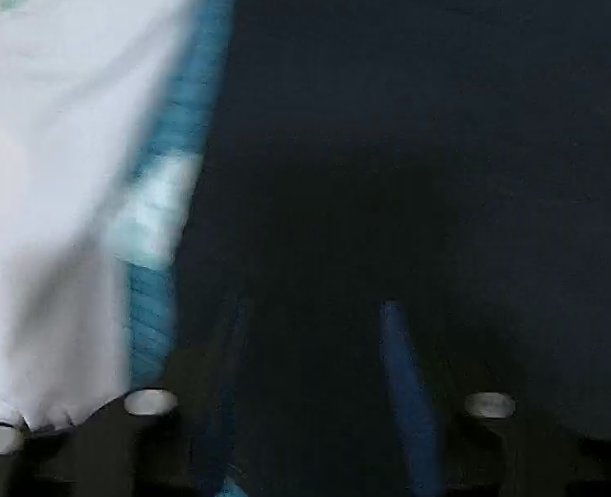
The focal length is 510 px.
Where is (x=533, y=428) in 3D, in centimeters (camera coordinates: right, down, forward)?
(3.8, 3.1, 7.7)

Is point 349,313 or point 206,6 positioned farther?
point 206,6

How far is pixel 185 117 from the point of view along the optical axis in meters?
0.35

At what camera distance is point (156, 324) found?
330 millimetres

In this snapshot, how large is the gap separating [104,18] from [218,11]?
0.09m

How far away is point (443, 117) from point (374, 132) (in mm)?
39

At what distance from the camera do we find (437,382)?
3.56 inches

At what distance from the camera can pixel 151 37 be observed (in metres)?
0.34

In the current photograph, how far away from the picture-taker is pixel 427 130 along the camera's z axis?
0.847ft

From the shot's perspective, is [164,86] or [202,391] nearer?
[202,391]

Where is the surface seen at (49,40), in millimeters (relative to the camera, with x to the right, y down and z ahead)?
(-211, -165, 360)

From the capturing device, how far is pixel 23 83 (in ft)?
1.18

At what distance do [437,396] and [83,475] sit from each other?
0.06 meters

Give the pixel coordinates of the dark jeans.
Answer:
(478,139)

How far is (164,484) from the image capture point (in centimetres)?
6.9

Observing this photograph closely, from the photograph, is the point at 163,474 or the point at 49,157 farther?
the point at 49,157

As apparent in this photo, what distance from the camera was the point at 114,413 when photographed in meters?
0.08

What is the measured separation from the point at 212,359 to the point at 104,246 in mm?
275
